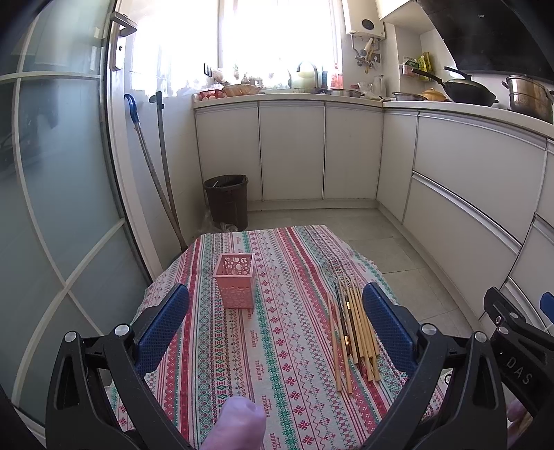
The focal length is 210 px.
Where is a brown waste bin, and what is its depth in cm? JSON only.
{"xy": [227, 200], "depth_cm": 110.7}
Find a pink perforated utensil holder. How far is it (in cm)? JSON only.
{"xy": [235, 281], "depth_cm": 39.4}
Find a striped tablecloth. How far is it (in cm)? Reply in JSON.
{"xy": [277, 346], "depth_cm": 35.2}
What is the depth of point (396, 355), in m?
0.066
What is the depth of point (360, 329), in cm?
36.5
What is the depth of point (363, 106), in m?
1.103
